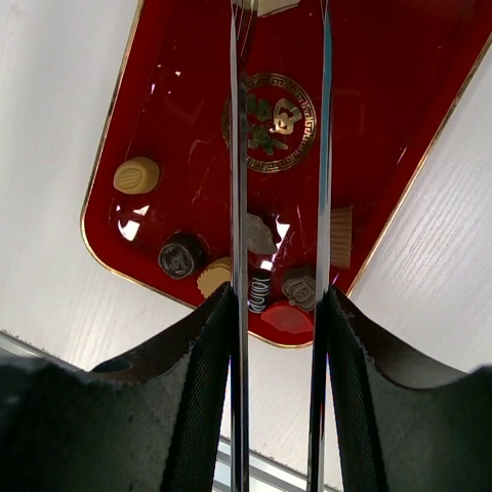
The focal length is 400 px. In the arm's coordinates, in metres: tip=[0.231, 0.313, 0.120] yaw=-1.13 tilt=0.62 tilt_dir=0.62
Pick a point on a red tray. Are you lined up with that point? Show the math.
Red tray: pixel (409, 55)
Where the gripper would land if lowered straight down: (304, 231)
Gap right in the picture ≈ 0.055 m
Gap up in the picture ≈ 0.099 m
Picture right, in the arm's axes = (cos(yaw), sin(yaw)) = (cos(-1.13), sin(-1.13)) = (0.427, -0.904)
Picture up, in the arm's axes = (-sin(yaw), cos(yaw)) = (0.904, 0.427)
Move = gap right × picture right + gap up × picture up = 0.055 × (0.427, -0.904) + 0.099 × (0.904, 0.427) = (0.113, -0.007) m
New position = tip + move = (0.231, 0.313) + (0.113, -0.007) = (0.344, 0.306) m
Length of the move = √(0.113² + (-0.007)²) = 0.113 m
Lined up (within 0.02 m)? 0.113 ≥ 0.02, so no
